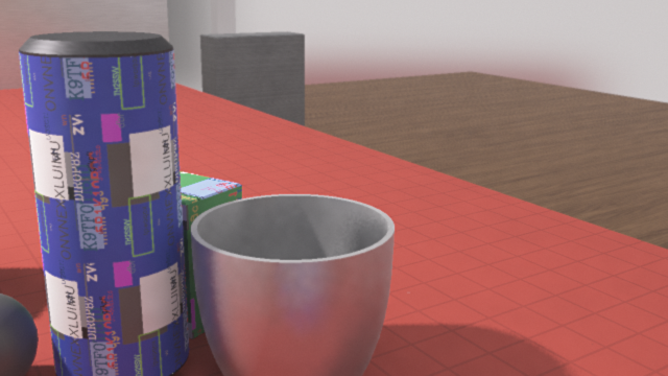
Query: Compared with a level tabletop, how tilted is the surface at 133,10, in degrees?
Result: 90
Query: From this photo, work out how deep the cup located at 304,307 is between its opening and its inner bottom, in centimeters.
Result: 6.1
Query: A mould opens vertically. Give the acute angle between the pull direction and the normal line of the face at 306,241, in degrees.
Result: 86
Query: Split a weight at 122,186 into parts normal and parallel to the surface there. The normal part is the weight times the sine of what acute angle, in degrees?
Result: 0
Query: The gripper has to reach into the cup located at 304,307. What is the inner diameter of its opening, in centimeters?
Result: 7.4
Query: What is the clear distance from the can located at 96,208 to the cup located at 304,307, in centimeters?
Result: 0.5
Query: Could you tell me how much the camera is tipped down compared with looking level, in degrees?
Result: 17
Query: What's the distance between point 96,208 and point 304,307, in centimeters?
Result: 8.0
